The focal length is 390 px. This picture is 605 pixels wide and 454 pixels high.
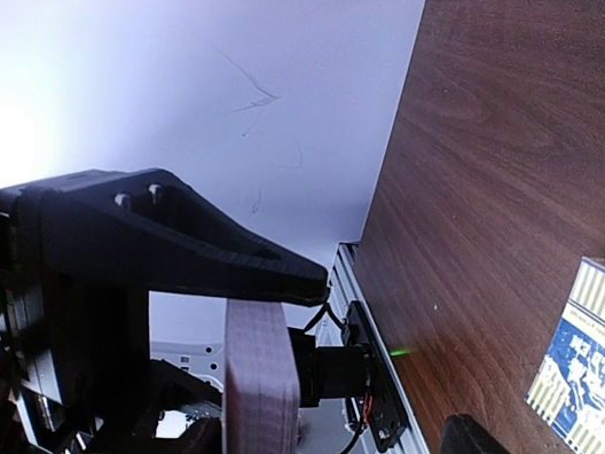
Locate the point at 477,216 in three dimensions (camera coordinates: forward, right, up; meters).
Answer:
(0.282, 0.136, 0.009)

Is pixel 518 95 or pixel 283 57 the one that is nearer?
pixel 518 95

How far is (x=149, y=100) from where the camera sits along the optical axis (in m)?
0.459

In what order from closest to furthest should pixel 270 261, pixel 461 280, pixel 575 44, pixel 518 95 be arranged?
pixel 270 261 < pixel 575 44 < pixel 518 95 < pixel 461 280

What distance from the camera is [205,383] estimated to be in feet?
0.522

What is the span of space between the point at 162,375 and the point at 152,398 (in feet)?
0.056

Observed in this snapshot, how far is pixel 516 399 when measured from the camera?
212mm

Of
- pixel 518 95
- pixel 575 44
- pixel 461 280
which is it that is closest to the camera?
pixel 575 44

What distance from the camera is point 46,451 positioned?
108mm

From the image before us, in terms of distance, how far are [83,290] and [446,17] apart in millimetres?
388

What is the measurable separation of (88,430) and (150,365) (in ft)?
0.148

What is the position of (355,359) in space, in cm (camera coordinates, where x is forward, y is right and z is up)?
(41.9, 5.9, -14.9)

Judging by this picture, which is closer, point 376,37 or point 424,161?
point 424,161

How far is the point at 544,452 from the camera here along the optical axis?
17.6 cm

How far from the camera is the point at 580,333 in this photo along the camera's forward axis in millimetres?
153

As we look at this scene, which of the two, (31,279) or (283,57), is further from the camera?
(283,57)

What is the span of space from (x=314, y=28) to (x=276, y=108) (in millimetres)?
113

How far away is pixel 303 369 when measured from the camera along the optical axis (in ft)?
1.284

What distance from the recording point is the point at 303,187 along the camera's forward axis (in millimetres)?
543

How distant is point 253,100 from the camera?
0.475 meters

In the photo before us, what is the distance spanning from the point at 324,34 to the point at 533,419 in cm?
44.4

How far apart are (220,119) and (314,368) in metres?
0.324

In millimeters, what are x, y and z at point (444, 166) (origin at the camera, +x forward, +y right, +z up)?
(336, 128, 55)
